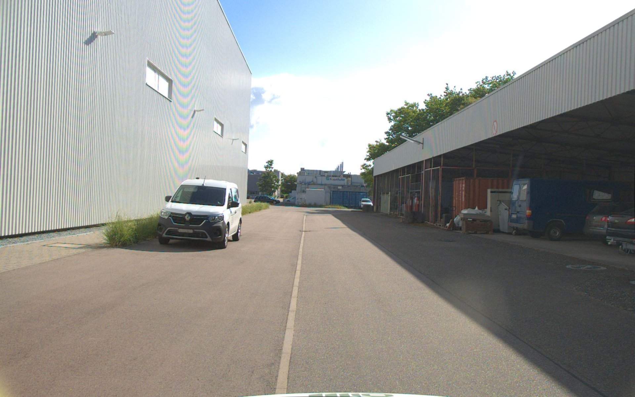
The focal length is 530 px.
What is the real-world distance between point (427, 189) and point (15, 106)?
25.7 meters

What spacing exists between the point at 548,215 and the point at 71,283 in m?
17.4

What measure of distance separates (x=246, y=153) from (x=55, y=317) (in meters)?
53.3

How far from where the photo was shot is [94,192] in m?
17.4

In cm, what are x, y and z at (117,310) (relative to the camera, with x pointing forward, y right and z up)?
(661, -254, -136)

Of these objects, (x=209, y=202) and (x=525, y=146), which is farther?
(x=525, y=146)

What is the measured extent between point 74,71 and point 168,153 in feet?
35.1

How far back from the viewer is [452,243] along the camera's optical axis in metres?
18.2

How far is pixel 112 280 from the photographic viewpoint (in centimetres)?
878

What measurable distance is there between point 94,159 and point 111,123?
1.82 m

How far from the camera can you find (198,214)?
543 inches

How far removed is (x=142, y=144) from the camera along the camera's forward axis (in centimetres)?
2215

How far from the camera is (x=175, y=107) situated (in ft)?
89.5

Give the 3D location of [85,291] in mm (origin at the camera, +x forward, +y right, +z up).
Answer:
(7704, -3424, -1318)

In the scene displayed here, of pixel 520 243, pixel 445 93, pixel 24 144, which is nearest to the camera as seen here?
pixel 24 144

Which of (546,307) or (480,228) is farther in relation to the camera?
(480,228)

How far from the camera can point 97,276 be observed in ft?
29.4

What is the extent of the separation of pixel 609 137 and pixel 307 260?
21925 mm

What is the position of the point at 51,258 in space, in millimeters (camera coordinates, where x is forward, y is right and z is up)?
(10617, -5389, -1189)

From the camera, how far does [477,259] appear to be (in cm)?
1342

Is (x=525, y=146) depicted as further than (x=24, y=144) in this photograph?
Yes

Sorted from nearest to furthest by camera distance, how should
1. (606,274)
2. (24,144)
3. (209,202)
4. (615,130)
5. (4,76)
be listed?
(606,274) → (4,76) → (24,144) → (209,202) → (615,130)

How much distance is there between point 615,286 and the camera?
941 cm
